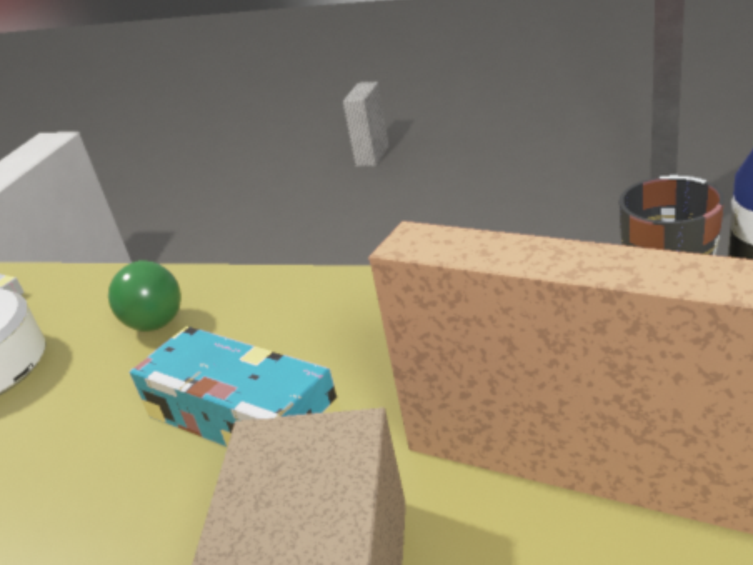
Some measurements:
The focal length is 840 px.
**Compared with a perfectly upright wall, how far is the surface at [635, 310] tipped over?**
0 deg

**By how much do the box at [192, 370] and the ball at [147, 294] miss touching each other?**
4.8 centimeters

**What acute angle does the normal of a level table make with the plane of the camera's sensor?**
31 deg

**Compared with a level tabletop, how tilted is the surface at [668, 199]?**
87 deg

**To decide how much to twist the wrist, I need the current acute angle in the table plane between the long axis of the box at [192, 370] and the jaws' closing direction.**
33 deg

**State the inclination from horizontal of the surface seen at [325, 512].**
0 deg

